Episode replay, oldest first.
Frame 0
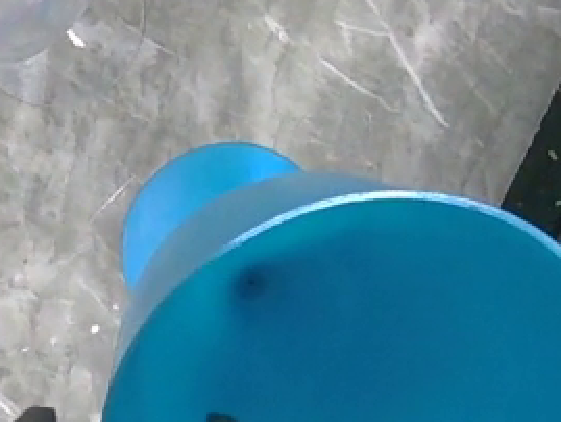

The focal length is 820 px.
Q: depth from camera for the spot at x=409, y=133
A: Approx. 29.7 cm.
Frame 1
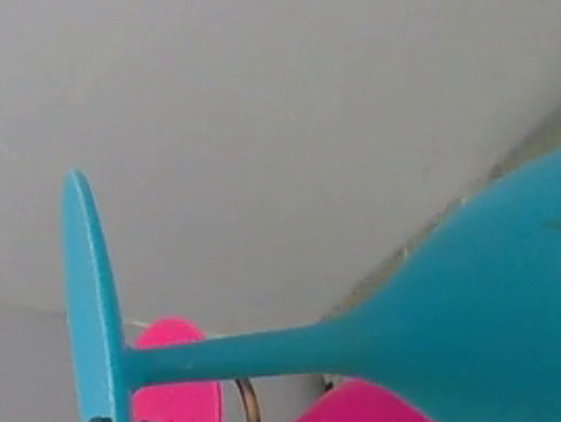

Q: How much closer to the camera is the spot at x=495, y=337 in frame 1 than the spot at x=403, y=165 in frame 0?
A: 14.5 cm.
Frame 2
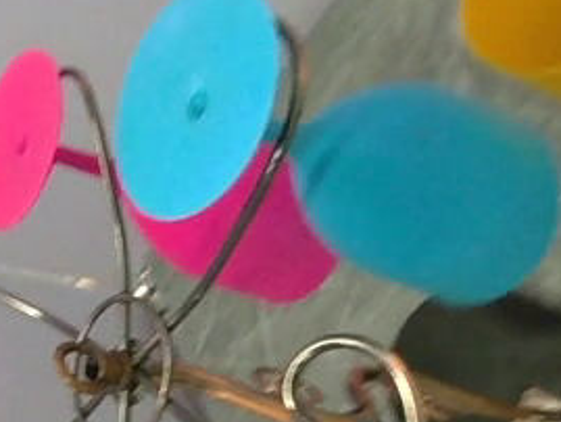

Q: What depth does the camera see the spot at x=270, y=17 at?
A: Approx. 24.2 cm.
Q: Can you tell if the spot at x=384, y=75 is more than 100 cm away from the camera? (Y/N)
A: N.
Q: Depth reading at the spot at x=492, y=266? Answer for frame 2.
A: Approx. 33.2 cm.
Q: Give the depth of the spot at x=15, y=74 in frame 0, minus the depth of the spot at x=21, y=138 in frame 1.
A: -22.3 cm.
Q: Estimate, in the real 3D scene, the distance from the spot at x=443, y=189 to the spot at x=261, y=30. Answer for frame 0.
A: Approx. 8.3 cm.
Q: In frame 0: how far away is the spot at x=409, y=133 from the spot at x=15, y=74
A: Approx. 13.5 cm.
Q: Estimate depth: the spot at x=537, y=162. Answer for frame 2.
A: Approx. 34.8 cm.
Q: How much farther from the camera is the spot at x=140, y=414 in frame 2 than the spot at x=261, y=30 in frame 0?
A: 41.6 cm.
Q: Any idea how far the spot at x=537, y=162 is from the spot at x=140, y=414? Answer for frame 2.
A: Approx. 46.0 cm.
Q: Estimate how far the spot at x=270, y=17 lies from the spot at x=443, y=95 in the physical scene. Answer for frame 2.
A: Approx. 11.3 cm.
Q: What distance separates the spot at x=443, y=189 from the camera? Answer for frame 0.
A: Approx. 30.1 cm.
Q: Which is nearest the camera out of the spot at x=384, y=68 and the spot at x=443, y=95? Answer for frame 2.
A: The spot at x=443, y=95.
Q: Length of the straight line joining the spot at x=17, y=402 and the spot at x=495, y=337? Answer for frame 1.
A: Approx. 47.0 cm.
